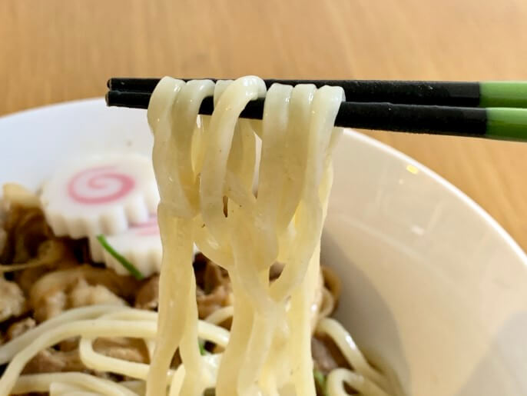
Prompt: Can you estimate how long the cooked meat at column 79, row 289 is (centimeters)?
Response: 3.6 centimeters.

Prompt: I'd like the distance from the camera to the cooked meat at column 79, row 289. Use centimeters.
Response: 28.8 centimeters.

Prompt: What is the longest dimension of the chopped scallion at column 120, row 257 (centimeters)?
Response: 2.1 centimeters.

